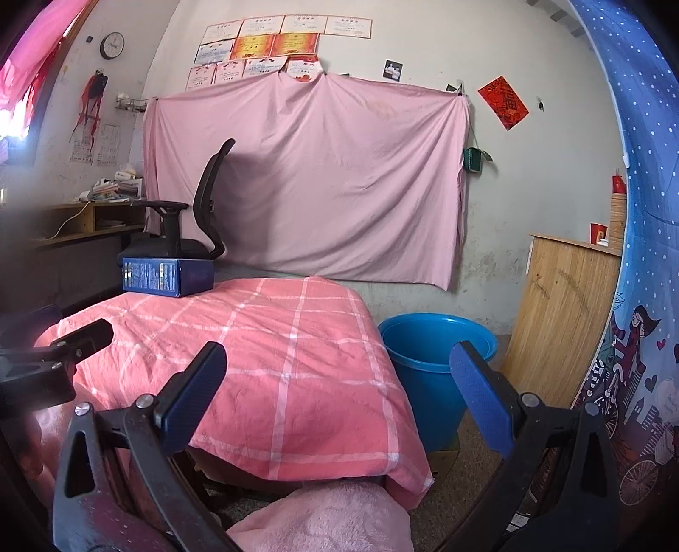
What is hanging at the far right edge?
It is a blue curtain with white dots and printed figures.
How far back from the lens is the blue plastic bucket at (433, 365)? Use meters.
0.40
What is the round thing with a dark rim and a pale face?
A wall clock
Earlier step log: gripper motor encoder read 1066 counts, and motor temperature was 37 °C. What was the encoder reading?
1066 counts
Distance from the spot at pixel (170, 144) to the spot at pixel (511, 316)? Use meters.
2.51
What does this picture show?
A gripper's two jaws reach into a room with cloth-covered furniture, an office chair, a wooden cabinet and papers on the wall.
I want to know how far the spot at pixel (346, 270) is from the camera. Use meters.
1.41
